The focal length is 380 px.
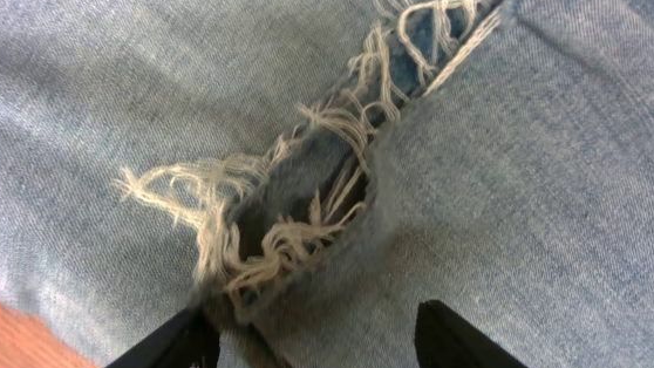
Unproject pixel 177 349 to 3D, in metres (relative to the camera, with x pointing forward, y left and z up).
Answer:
(0.069, 0.028, -0.031)

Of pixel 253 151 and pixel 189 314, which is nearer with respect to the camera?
pixel 189 314

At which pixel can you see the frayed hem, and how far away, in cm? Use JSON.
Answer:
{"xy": [298, 211], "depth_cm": 11.8}

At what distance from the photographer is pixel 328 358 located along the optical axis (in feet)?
0.429

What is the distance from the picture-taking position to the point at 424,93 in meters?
0.115

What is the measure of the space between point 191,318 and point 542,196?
0.109m

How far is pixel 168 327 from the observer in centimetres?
7.4

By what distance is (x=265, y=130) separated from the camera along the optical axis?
0.381 feet

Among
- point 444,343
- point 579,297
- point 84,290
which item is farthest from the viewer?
point 579,297

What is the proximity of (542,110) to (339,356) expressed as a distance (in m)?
0.104

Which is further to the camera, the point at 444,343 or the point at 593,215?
the point at 593,215

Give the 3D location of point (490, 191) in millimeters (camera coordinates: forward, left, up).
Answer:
(124, -53, -2)

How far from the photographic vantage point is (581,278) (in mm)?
125

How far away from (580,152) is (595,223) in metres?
0.023

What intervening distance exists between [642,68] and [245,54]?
0.377ft

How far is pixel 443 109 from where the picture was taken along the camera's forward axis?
0.119 m

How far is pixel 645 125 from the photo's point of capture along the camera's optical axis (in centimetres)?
11.3

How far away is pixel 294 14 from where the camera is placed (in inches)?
4.46
